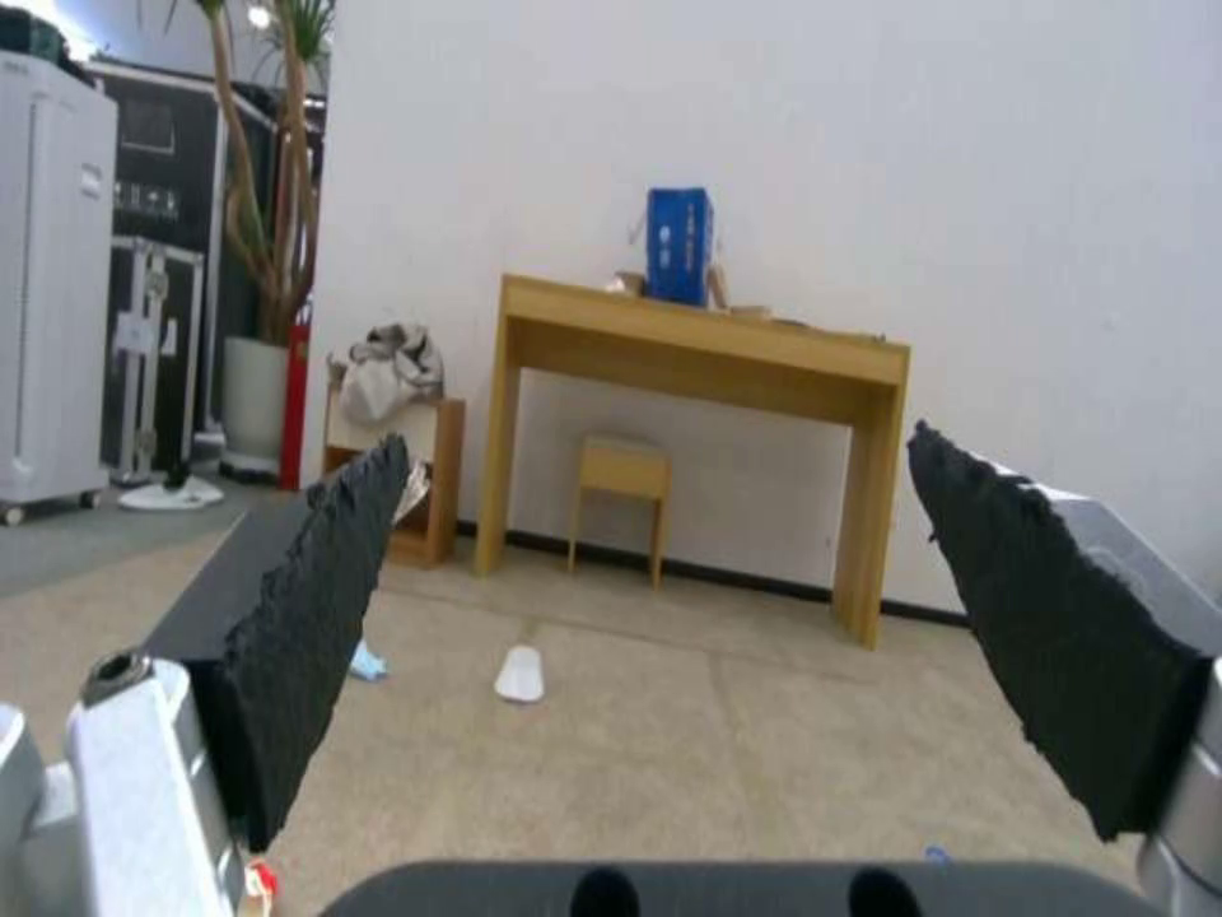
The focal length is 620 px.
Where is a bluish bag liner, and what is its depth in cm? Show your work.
Pixel: (681, 212)
Edges: (647, 247), (712, 247)
Span in pixels = 712 - 647 = 65 px
Actual span ~ 22.0 cm
Depth = focal length * actual span / span in pixels = 620 * 22.0 / 65 = 209.8 cm
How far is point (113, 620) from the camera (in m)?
1.39
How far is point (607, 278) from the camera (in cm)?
249.5
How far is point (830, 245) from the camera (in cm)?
244.2
